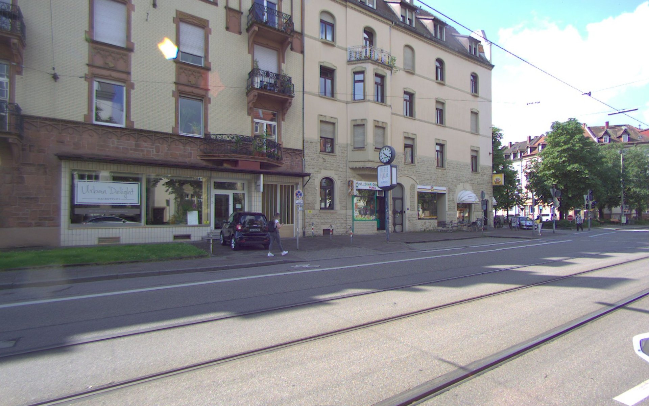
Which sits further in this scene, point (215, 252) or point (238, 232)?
point (238, 232)

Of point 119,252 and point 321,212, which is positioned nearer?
point 119,252

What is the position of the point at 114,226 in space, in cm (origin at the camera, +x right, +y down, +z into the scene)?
(-939, 90, 1473)

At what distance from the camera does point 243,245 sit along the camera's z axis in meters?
14.3

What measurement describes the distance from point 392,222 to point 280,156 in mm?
10270

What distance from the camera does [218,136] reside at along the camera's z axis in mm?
17306

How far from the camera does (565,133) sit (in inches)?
1631

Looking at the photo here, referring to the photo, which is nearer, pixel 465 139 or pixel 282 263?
pixel 282 263

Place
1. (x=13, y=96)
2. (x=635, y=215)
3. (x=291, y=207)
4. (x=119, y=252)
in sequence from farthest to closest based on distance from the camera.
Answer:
(x=635, y=215)
(x=291, y=207)
(x=13, y=96)
(x=119, y=252)

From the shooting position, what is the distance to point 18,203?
13.0m

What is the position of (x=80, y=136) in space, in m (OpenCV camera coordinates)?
(-10.45, -2.81, 14.12)

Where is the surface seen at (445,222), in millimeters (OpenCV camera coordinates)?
(9981, 1390, 28137)

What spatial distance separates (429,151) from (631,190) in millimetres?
44782

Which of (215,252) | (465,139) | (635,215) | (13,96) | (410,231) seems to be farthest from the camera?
(635,215)

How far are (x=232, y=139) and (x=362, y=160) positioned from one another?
848cm

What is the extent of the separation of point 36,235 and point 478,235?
2427cm

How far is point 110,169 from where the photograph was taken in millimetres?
14920

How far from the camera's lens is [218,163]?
17.4 meters

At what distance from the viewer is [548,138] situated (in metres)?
43.5

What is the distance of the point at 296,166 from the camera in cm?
2003

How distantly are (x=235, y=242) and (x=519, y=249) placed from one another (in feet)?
39.9

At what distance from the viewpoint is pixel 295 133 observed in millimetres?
20094

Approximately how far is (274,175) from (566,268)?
1432 cm
